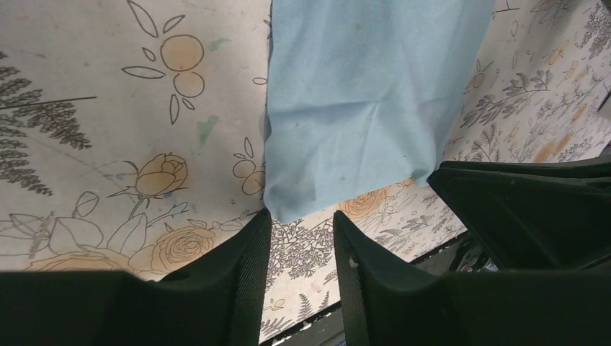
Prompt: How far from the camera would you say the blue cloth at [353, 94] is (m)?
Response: Maybe 0.140 m.

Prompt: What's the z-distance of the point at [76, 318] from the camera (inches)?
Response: Estimated at 1.2 in.

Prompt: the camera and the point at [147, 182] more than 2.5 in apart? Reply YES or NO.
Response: YES

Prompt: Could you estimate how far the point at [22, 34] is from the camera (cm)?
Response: 7.4 cm from the camera.

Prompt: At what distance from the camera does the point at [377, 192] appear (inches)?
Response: 7.6 in from the camera.

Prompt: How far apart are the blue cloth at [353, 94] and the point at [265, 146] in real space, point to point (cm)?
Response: Looks like 4.7 cm.

